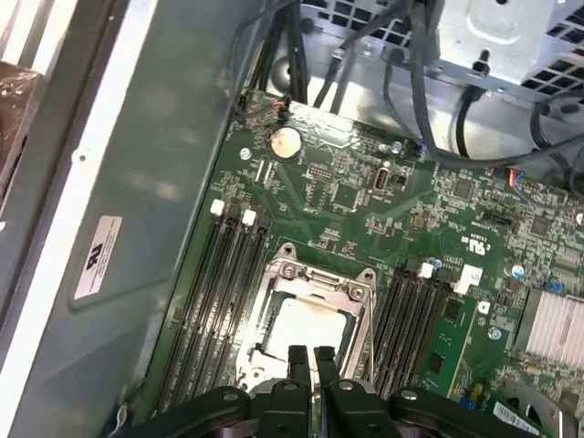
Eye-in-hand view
Q1. distance from camera to the socketed cpu located at 310,323?
A1. 0.229 m.

Q2. Q: distance between the point at 369,33 and the socketed cpu located at 310,323?
A2. 0.194 m.

Q3. Check whether the point at 38,387 lies at a greater depth than the point at 175,233. Answer yes or no.
A3. No.

Q4. From the camera, how far is the point at 542,237?
A4. 0.242 m.

